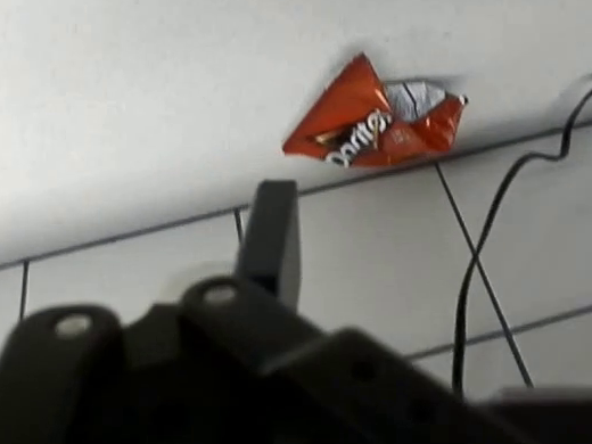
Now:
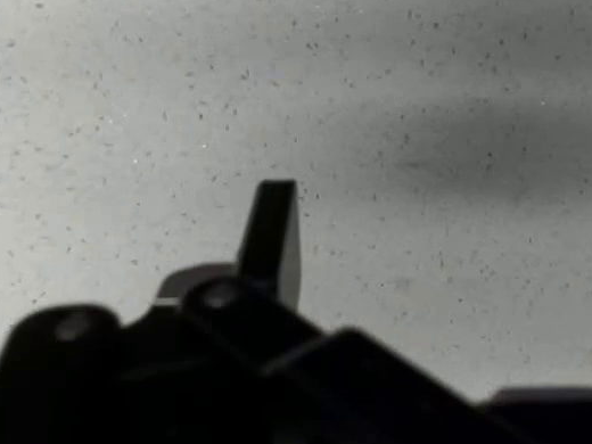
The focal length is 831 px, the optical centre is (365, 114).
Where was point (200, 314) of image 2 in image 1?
on the gripper
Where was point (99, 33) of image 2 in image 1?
out of view
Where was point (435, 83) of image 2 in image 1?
out of view
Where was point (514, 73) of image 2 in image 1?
out of view
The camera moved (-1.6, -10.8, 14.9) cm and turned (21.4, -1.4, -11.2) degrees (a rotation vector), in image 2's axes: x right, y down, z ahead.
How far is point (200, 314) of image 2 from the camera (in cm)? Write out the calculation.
In image 1: it moves with the camera, so can't triangulate
Estimated depth ≈ 10.8 cm
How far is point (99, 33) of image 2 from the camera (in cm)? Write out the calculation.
In image 1: out of view, so can't triangulate
Estimated depth ≈ 39.2 cm
